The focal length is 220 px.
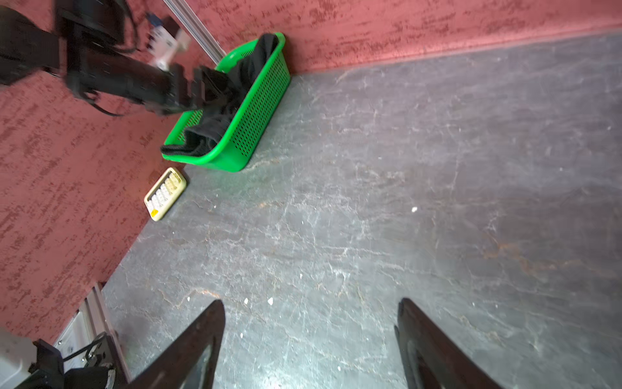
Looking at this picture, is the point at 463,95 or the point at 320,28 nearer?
the point at 463,95

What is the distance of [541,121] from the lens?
10.50 inches

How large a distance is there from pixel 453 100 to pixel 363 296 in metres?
0.304

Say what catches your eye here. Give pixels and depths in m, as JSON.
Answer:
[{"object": "cream keypad", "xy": [165, 193], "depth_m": 0.608}]

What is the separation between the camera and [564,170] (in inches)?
9.22

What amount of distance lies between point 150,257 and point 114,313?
129 mm

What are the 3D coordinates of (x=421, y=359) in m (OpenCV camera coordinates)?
(0.040, 0.056, 0.077)

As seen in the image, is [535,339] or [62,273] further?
[62,273]

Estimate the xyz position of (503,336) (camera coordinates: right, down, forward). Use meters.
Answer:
(0.181, 0.127, 0.201)

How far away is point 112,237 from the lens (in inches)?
24.41

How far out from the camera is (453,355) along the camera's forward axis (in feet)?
0.210

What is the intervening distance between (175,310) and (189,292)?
38 millimetres

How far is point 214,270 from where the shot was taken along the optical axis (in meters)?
0.416

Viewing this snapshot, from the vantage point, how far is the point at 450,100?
0.341 meters

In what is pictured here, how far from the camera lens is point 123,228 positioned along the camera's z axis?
2.084ft

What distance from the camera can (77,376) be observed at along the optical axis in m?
0.333

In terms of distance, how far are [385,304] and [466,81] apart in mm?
335

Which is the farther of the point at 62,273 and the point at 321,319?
the point at 62,273
